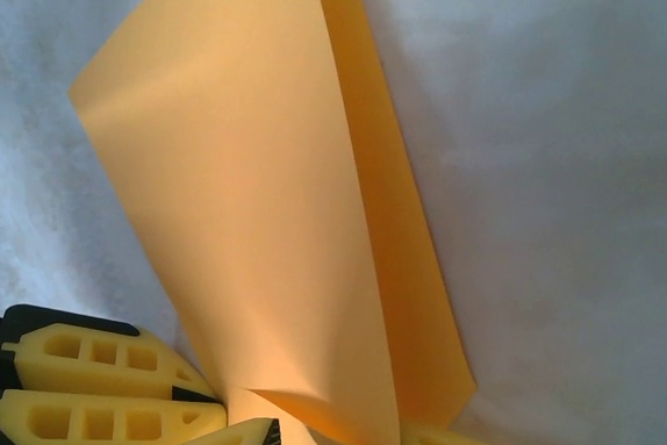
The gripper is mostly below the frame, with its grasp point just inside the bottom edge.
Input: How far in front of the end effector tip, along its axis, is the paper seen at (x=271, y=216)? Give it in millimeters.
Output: 30 mm in the pointing direction.
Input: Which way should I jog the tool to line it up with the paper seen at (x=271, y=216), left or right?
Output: Should be left.
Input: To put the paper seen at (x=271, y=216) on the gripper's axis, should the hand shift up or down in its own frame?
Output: Shift up.
